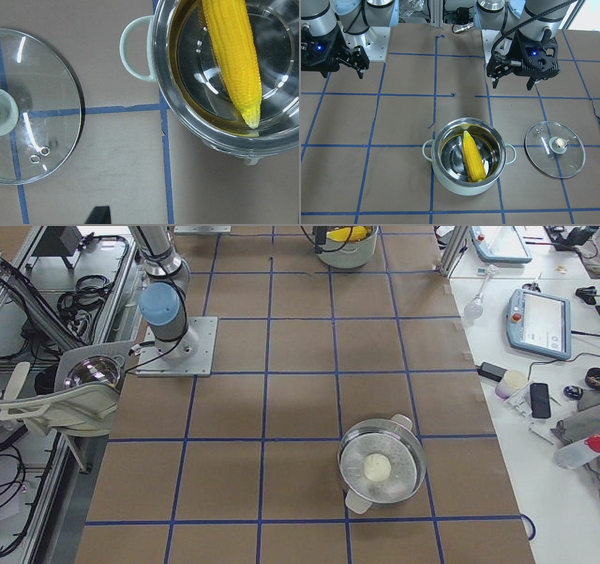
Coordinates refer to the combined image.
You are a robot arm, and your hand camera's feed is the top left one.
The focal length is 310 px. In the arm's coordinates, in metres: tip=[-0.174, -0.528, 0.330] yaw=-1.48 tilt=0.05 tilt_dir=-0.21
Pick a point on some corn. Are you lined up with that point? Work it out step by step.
Corn: pixel (233, 48)
Where the gripper would land: (190, 130)
Gap right in the picture ≈ 0.050 m
Gap up in the picture ≈ 0.110 m
Picture right, in the arm's axes = (cos(yaw), sin(yaw)) = (cos(-1.48), sin(-1.48)) = (0.091, -0.996)
Picture up, in the arm's axes = (-sin(yaw), cos(yaw)) = (0.996, 0.091)
Move = gap right × picture right + gap up × picture up = 0.050 × (0.091, -0.996) + 0.110 × (0.996, 0.091) = (0.114, -0.040) m
Target = tip + move = (-0.174, -0.528) + (0.114, -0.040) = (-0.060, -0.568) m
Length of the move = √(0.114² + (-0.040)²) = 0.121 m
Lined up (within 0.02 m)? 0.121 ≥ 0.02, so no
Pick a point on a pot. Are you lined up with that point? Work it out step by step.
Pot: pixel (164, 48)
Where the gripper would land: (190, 130)
Gap right in the picture ≈ -0.029 m
Gap up in the picture ≈ 0.107 m
Picture right, in the arm's axes = (cos(yaw), sin(yaw)) = (cos(-1.48), sin(-1.48)) = (0.091, -0.996)
Picture up, in the arm's axes = (-sin(yaw), cos(yaw)) = (0.996, 0.091)
Move = gap right × picture right + gap up × picture up = -0.029 × (0.091, -0.996) + 0.107 × (0.996, 0.091) = (0.104, 0.039) m
Target = tip + move = (-0.174, -0.528) + (0.104, 0.039) = (-0.070, -0.489) m
Length of the move = √(0.104² + 0.039²) = 0.111 m
Lined up (within 0.02 m)? 0.111 ≥ 0.02, so no
